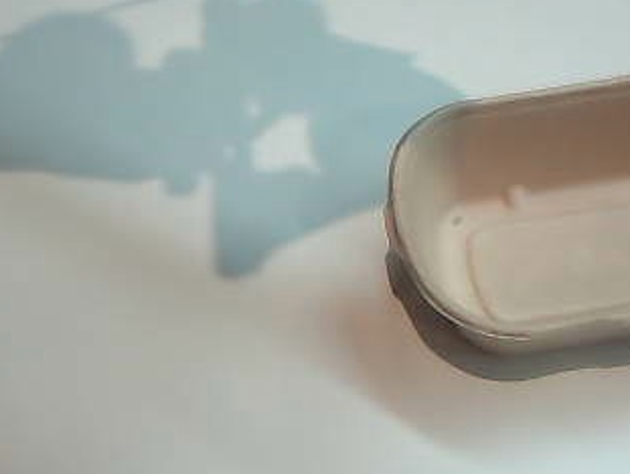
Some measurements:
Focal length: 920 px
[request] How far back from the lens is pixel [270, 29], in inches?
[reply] The camera is 19.1 inches from pixel [270, 29].
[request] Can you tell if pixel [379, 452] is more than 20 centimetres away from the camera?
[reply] yes
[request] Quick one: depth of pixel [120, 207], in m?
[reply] About 0.427 metres.
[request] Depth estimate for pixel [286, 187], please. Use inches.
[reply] I'd say 16.8 inches.
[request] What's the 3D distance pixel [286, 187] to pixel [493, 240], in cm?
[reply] Best guess: 9.8 centimetres.
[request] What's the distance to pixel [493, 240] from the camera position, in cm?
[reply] It's roughly 39.6 centimetres from the lens.
